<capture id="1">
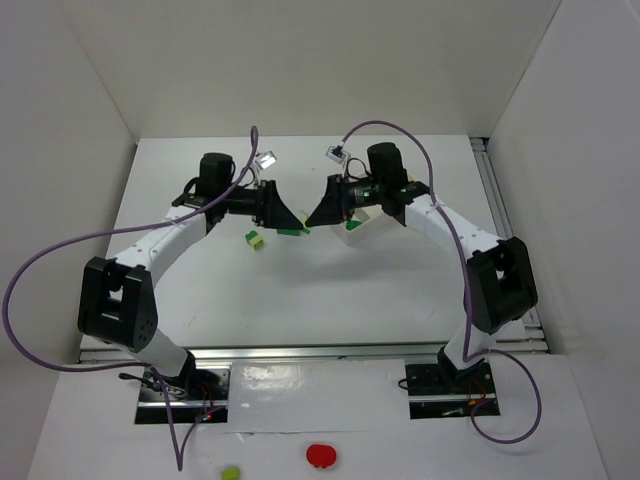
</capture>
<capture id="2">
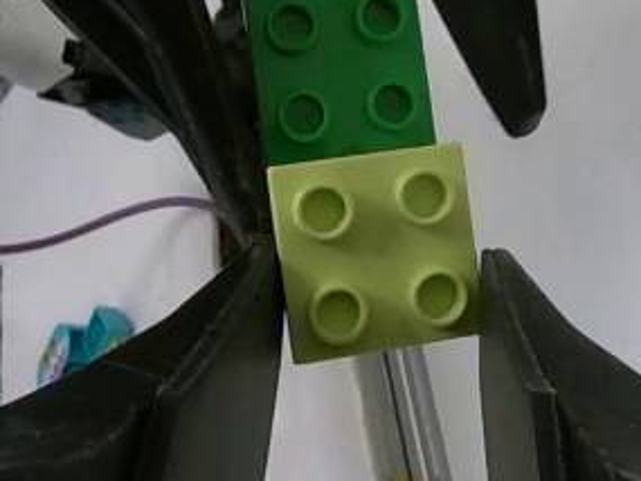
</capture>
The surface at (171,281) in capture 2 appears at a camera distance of 668 mm.
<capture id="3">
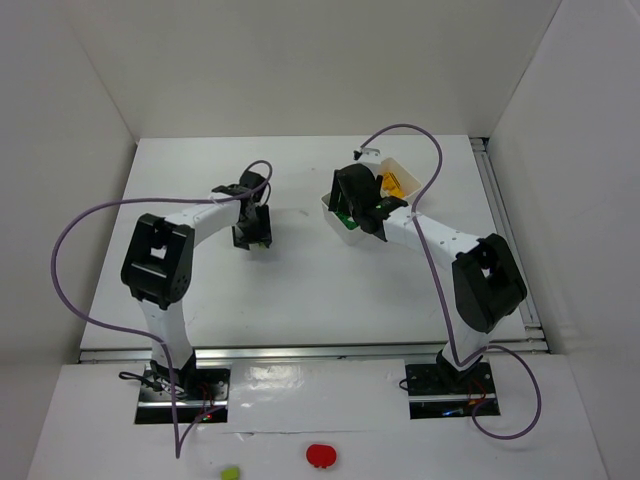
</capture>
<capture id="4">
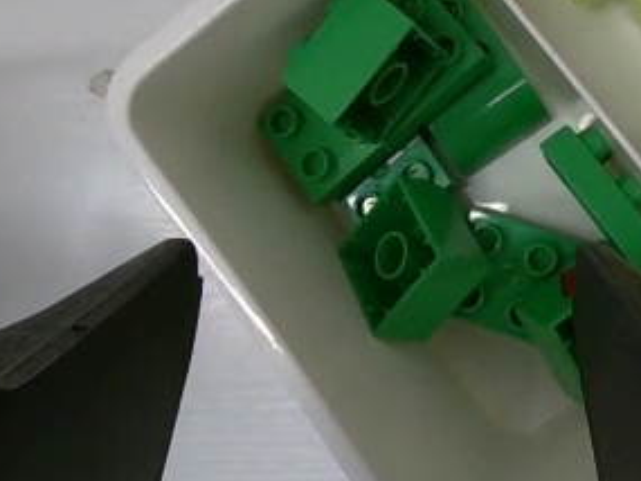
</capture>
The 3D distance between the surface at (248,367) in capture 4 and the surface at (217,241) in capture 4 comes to 104 mm.
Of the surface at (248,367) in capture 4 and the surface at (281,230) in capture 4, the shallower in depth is the surface at (281,230) in capture 4.
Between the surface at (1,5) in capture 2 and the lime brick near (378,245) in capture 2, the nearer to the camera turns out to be the lime brick near (378,245) in capture 2.
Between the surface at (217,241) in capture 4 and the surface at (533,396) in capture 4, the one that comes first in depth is the surface at (217,241) in capture 4.
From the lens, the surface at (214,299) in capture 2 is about 118 mm away.
